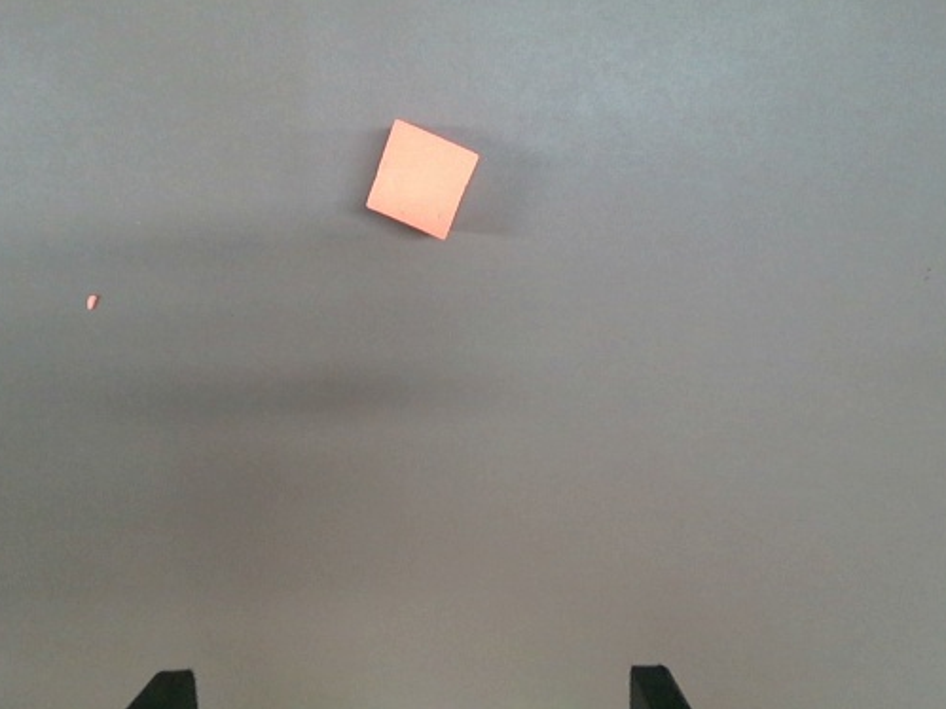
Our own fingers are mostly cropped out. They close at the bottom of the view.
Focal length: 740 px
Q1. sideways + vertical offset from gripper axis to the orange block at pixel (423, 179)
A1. Shift 1.3 cm left and 17.6 cm up.

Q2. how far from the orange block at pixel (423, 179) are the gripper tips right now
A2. Close to 39.3 cm.

